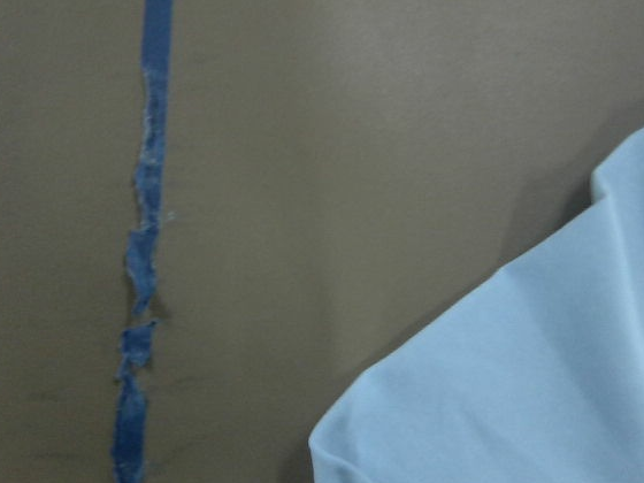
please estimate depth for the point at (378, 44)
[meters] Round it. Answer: 0.20m.
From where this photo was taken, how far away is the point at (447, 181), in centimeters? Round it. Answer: Its depth is about 20cm.
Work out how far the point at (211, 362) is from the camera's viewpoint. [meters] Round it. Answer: Roughly 0.17m.
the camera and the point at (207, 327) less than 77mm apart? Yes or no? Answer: No
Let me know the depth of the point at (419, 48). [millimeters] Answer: The camera is 205mm from the point at (419, 48).
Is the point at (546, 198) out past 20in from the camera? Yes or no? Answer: No
